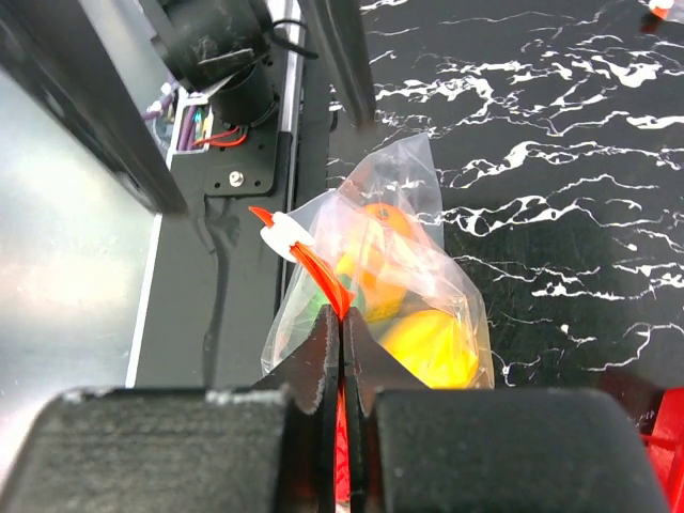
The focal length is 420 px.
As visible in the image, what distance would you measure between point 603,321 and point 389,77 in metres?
0.298

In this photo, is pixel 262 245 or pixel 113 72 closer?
pixel 113 72

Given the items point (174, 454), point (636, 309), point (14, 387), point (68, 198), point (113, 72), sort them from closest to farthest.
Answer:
point (174, 454)
point (113, 72)
point (636, 309)
point (14, 387)
point (68, 198)

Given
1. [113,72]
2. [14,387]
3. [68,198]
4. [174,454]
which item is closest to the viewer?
[174,454]

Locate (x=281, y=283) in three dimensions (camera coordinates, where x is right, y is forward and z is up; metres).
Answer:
(-0.057, 0.371, -0.020)

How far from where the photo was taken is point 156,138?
436 mm

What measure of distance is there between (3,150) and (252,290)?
34.5 cm

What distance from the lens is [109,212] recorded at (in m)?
0.416

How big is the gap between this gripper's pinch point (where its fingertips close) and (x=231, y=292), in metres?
0.244

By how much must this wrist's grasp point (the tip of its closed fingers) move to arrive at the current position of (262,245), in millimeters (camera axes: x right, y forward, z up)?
(-75, 233, 34)

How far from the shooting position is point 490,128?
390 mm

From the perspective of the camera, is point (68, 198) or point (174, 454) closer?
point (174, 454)

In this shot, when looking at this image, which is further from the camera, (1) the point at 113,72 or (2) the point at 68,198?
(2) the point at 68,198

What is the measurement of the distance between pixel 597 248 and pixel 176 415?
38.2cm

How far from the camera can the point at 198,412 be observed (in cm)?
3.3

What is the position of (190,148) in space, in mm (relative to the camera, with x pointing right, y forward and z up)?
(-159, 426, 116)

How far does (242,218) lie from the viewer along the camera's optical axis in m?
0.393

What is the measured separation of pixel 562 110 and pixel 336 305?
359 mm

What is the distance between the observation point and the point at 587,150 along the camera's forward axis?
1.215 feet

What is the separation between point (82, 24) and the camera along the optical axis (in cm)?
10.0

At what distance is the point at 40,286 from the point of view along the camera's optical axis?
1.314ft

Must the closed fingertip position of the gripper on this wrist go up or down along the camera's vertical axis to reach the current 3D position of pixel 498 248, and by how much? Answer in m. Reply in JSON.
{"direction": "up", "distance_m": 0.030}

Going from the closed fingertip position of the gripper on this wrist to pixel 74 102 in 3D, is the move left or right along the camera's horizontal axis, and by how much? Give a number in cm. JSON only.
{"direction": "left", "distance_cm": 5.5}

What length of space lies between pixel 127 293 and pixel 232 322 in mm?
109

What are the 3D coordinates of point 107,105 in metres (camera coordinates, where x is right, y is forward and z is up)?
(-0.055, 0.095, 0.036)

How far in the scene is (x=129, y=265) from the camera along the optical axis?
39.4cm
